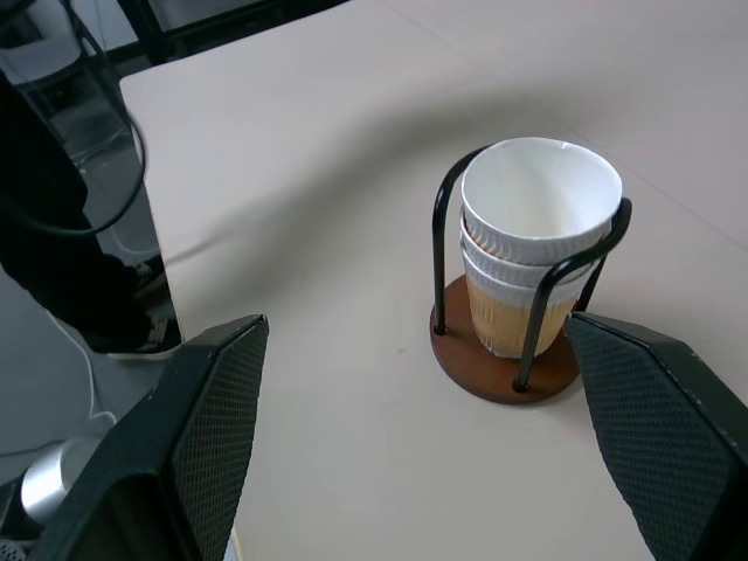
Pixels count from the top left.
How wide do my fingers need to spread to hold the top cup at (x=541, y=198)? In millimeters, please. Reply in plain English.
That'd be about 67 mm.

